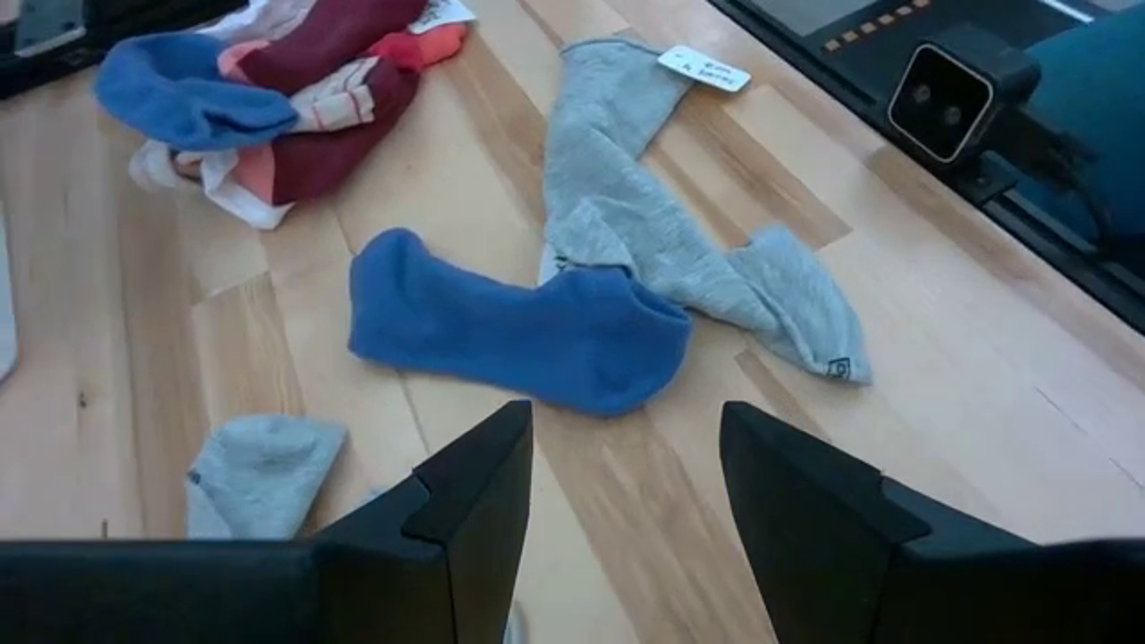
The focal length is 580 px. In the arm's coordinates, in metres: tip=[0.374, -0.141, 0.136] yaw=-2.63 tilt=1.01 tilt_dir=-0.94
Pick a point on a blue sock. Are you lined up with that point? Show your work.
Blue sock: pixel (510, 331)
Where the gripper would land, going straight down: (670, 586)
Offset right in the picture ~ -0.057 m
Offset up in the picture ~ 0.099 m
Picture right, in the arm's axes = (cos(yaw), sin(yaw)) = (cos(-2.63), sin(-2.63)) = (-0.872, -0.490)
Picture up, in the arm's axes = (-sin(yaw), cos(yaw)) = (0.490, -0.872)
Move = offset right * picture right + offset up * picture up = -0.057 * (-0.872, -0.490) + 0.099 * (0.490, -0.872) = (0.098, -0.058) m
Target = tip + move = (0.374, -0.141) + (0.098, -0.058) = (0.472, -0.199) m
Distance to move = sqrt(0.098**2 + (-0.058)**2) = 0.114 m
Lined up (within 0.02 m)? 0.114 >= 0.02, so no
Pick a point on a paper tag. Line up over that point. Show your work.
Paper tag: pixel (703, 70)
Where the gripper would land, going straight down: (670, 586)
Offset right in the picture ~ 0.047 m
Offset up in the picture ~ 0.268 m
Picture right, in the arm's axes = (cos(yaw), sin(yaw)) = (cos(-2.63), sin(-2.63)) = (-0.872, -0.490)
Picture up, in the arm's axes = (-sin(yaw), cos(yaw)) = (0.490, -0.872)
Move = offset right * picture right + offset up * picture up = 0.047 * (-0.872, -0.490) + 0.268 * (0.490, -0.872) = (0.090, -0.257) m
Target = tip + move = (0.374, -0.141) + (0.090, -0.257) = (0.464, -0.398) m
Distance to move = sqrt(0.090**2 + (-0.257)**2) = 0.272 m
Lined up already (within 0.02 m)? 0.272 >= 0.02, so no
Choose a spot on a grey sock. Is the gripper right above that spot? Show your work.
Grey sock: pixel (671, 233)
Where the gripper would land, going straight down: (670, 586)
Offset right in the picture ~ 0.016 m
Offset up in the picture ~ 0.146 m
Picture right, in the arm's axes = (cos(yaw), sin(yaw)) = (cos(-2.63), sin(-2.63)) = (-0.872, -0.490)
Picture up, in the arm's axes = (-sin(yaw), cos(yaw)) = (0.490, -0.872)
Move = offset right * picture right + offset up * picture up = 0.016 * (-0.872, -0.490) + 0.146 * (0.490, -0.872) = (0.058, -0.135) m
Target = tip + move = (0.374, -0.141) + (0.058, -0.135) = (0.432, -0.276) m
Distance to move = sqrt(0.058**2 + (-0.135)**2) = 0.147 m
Lined up (within 0.02 m)? 0.147 >= 0.02, so no
